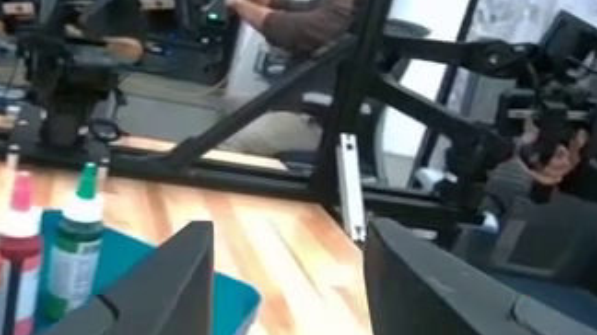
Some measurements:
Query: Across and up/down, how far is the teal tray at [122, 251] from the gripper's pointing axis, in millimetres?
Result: To line the gripper up with the teal tray at [122, 251] in its own frame, it should move 103 millimetres to the left and 181 millimetres down.
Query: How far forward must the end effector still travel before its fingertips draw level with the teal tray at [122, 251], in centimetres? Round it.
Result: About 31 centimetres along the axis.
